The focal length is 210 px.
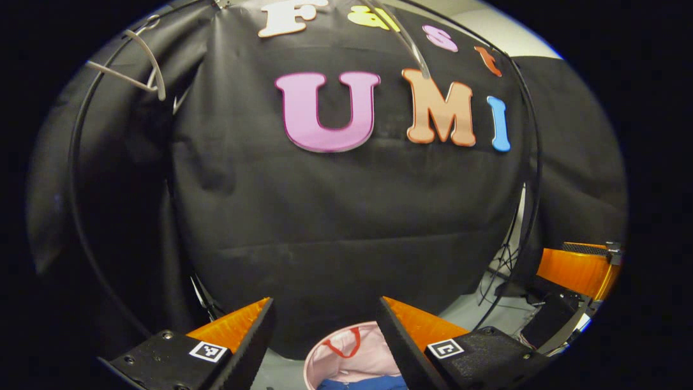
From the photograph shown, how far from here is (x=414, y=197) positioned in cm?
64.4

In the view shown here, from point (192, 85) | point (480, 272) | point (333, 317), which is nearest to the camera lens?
point (192, 85)

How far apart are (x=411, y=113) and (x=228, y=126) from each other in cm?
55.6

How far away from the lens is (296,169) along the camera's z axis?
556 mm

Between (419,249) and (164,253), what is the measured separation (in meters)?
0.798

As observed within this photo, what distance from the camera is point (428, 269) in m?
0.716

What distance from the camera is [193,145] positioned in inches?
16.98

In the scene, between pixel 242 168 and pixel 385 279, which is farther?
pixel 385 279

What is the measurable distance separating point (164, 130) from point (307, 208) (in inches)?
19.11

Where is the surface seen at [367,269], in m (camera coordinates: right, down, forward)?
(0.075, 0.280, 0.642)

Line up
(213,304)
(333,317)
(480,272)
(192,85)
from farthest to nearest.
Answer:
(480,272), (333,317), (213,304), (192,85)

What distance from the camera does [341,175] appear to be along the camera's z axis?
0.588 m

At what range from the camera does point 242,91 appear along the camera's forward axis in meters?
0.470

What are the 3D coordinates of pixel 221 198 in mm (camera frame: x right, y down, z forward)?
(-342, 6, 484)

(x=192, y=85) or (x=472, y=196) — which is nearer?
(x=192, y=85)

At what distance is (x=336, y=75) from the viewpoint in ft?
1.721

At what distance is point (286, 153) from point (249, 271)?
1.365 ft

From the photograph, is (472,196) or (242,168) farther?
(472,196)

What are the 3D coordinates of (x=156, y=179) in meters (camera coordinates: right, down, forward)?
(-0.455, -0.057, 0.331)

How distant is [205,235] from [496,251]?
129.7 cm

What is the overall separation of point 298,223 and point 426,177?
0.448 meters

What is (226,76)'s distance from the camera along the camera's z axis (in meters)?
0.442

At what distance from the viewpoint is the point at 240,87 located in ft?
1.528
